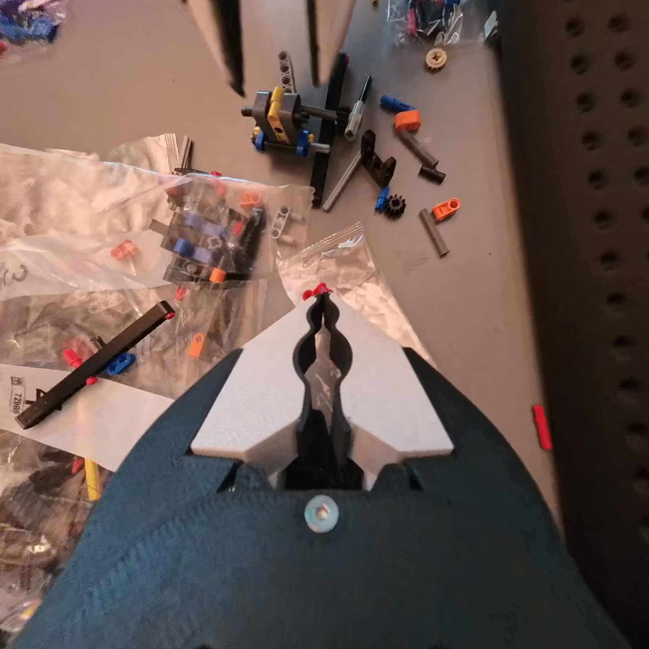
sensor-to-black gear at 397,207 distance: 0.17 m
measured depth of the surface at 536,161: 0.15 m
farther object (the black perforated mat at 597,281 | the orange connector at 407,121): The orange connector
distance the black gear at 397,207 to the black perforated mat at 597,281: 0.11 m
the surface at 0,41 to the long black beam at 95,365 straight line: 0.27 m
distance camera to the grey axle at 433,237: 0.17 m
